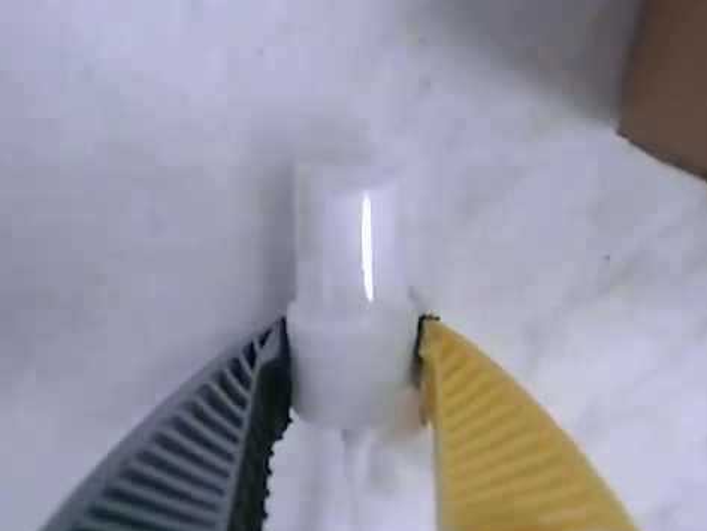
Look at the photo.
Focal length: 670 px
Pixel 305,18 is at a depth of 10.7 centimeters.
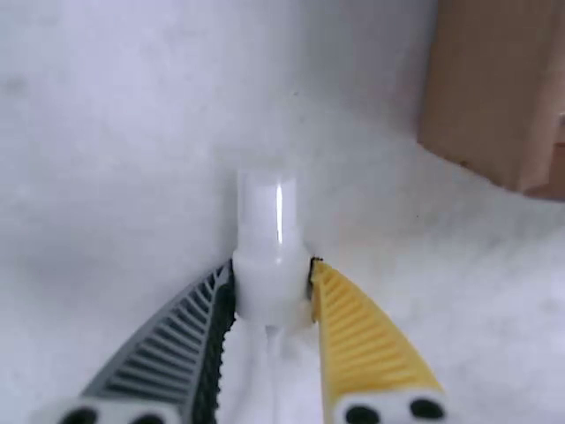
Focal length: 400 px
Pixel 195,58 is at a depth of 10.6 centimeters.
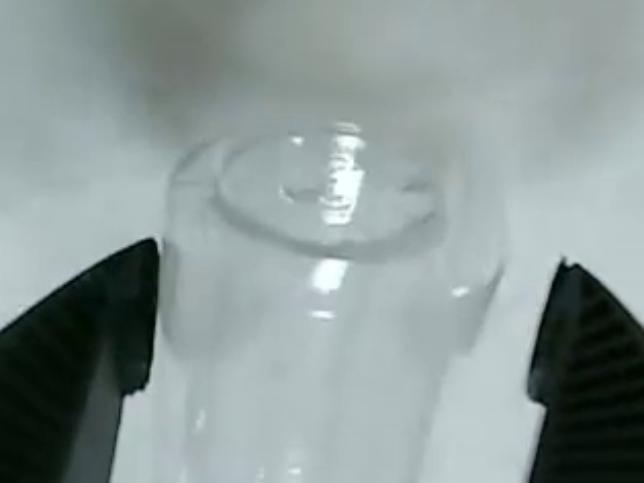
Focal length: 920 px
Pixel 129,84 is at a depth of 14.3 centimeters.
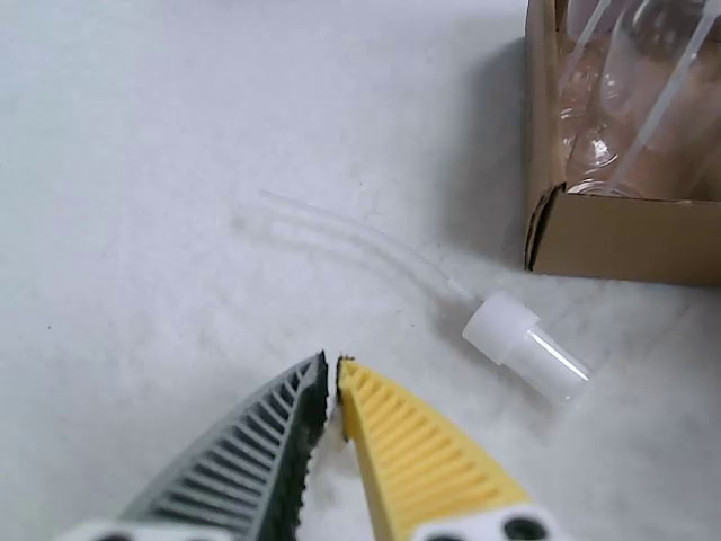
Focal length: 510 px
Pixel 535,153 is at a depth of 18.8 centimeters.
